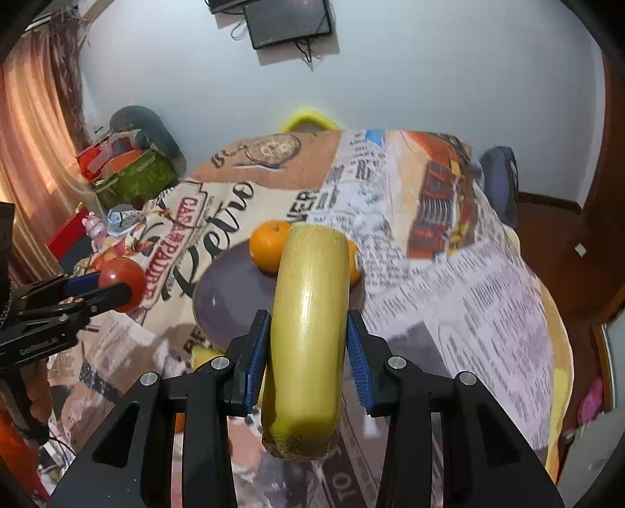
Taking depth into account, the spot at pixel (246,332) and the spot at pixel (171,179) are 164.1 cm apart.
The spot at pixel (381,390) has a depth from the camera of 6.6 cm.
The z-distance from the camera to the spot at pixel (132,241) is 36.2 cm.
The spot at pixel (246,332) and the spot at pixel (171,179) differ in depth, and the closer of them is the spot at pixel (246,332).
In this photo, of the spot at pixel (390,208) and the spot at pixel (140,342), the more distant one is the spot at pixel (390,208).
